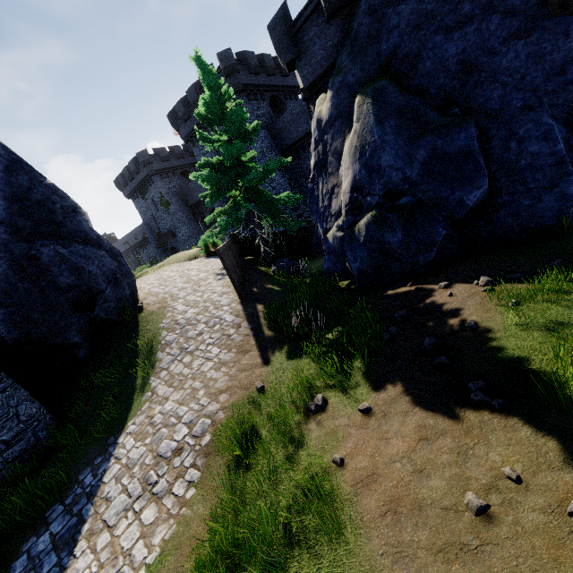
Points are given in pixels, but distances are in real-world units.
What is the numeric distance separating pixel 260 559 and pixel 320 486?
100cm

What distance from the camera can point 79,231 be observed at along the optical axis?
32.6ft

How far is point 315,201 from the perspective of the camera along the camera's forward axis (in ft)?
43.5

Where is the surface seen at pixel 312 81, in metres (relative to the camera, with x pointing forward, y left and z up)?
(14.13, -1.26, 10.14)

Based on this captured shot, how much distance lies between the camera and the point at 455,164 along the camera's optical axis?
8.16 m

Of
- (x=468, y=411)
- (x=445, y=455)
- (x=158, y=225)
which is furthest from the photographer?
(x=158, y=225)

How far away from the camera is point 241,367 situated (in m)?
7.10

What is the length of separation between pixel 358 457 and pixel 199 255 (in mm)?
17337

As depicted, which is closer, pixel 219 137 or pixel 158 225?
pixel 219 137

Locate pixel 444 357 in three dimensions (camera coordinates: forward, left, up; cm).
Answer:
(505, -279, -125)

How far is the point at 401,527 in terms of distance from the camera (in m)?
3.08

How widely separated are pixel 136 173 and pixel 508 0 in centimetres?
4399

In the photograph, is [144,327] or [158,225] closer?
[144,327]

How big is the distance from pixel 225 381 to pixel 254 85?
29829 millimetres

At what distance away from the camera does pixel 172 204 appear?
41.3 m

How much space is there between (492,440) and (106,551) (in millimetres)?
5671

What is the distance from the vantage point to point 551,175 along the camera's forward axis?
7594 mm

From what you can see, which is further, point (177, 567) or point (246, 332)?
point (246, 332)

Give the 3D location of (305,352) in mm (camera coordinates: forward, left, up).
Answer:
(7109, -478, -1633)

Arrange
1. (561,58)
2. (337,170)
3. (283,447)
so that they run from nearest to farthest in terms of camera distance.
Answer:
(283,447) → (561,58) → (337,170)

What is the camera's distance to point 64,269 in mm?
8758

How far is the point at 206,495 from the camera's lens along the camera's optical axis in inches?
177

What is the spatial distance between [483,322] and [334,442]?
3.52 metres
